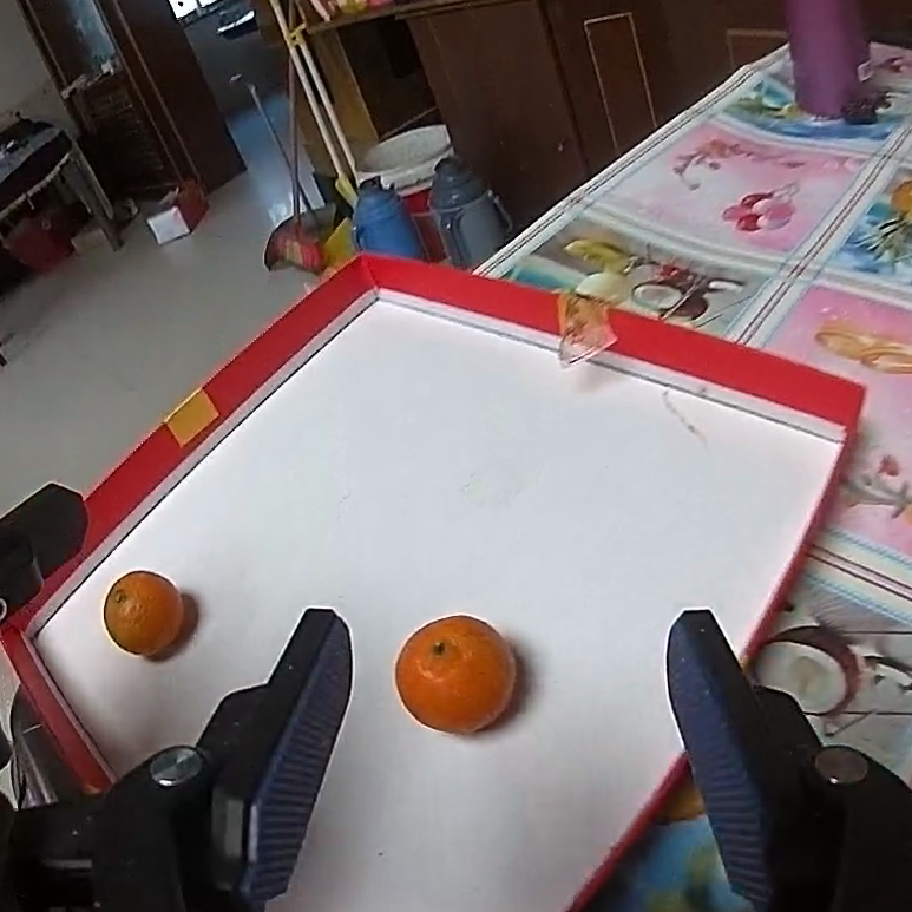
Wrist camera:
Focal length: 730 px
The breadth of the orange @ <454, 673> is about 3cm.
